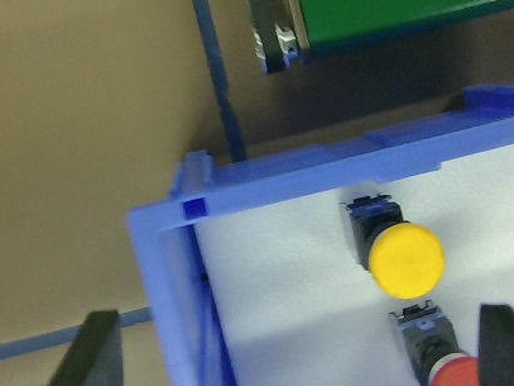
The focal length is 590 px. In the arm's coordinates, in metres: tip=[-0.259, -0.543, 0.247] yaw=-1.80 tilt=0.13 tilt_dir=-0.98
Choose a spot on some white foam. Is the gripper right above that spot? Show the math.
White foam: at (512, 210)
Going straight down, the gripper lands at: (241, 190)
Gap right in the picture ≈ 0.174 m
Gap up in the picture ≈ -0.015 m
Picture right, in the arm's axes = (cos(yaw), sin(yaw)) = (cos(-1.80), sin(-1.80)) = (-0.227, -0.974)
Picture up, in the arm's axes = (-sin(yaw), cos(yaw)) = (0.974, -0.227)
Move = gap right × picture right + gap up × picture up = 0.174 × (-0.227, -0.974) + (-0.015) × (0.974, -0.227) = (-0.054, -0.166) m
New position = tip + move = (-0.259, -0.543) + (-0.054, -0.166) = (-0.313, -0.709) m
Length of the move = √((-0.054)² + (-0.166)²) = 0.175 m
Lined up (within 0.02 m)? 0.175 ≥ 0.02, so no
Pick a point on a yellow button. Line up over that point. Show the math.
Yellow button: at (406, 257)
Going straight down, the gripper lands at: (241, 190)
Gap right in the picture ≈ 0.076 m
Gap up in the picture ≈ -0.020 m
Picture right, in the arm's axes = (cos(yaw), sin(yaw)) = (cos(-1.80), sin(-1.80)) = (-0.227, -0.974)
Picture up, in the arm's axes = (-sin(yaw), cos(yaw)) = (0.974, -0.227)
Move = gap right × picture right + gap up × picture up = 0.076 × (-0.227, -0.974) + (-0.020) × (0.974, -0.227) = (-0.037, -0.069) m
New position = tip + move = (-0.259, -0.543) + (-0.037, -0.069) = (-0.296, -0.612) m
Length of the move = √((-0.037)² + (-0.069)²) = 0.078 m
Lined up to begin with (within 0.02 m)? 0.078 ≥ 0.02, so no
